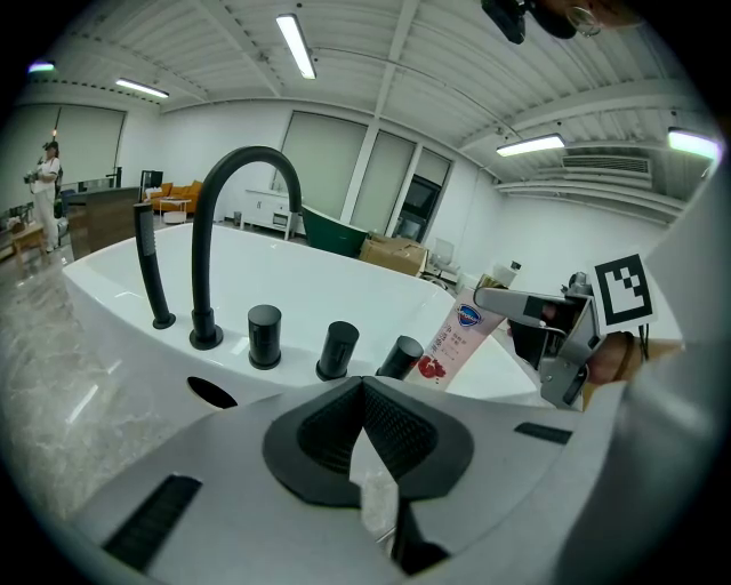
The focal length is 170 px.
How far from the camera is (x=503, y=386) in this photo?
0.38 meters

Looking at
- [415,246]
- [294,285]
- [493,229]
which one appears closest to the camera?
[294,285]

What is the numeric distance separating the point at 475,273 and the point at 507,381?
4.17 metres

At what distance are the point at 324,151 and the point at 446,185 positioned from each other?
257.1 centimetres

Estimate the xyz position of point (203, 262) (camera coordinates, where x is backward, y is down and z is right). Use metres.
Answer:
(-0.168, -0.042, -0.192)

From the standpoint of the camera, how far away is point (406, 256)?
216.6 cm

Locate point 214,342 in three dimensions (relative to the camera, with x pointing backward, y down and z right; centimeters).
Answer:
(-21.4, 7.2, -22.3)

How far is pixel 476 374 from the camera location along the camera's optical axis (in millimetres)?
445

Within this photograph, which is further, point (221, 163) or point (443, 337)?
point (443, 337)

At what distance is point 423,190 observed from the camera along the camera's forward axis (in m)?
3.21

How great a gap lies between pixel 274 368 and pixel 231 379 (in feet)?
0.23

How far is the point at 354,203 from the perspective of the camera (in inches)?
125.01

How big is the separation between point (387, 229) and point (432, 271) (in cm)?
133.0

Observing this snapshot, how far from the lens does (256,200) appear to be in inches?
102.11

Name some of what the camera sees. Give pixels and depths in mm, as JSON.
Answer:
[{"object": "bottle", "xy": [456, 338], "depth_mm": 221}]

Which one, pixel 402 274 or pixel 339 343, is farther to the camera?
pixel 402 274

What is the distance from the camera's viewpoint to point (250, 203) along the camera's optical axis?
102.83 inches

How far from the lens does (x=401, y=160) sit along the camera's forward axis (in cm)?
290.9
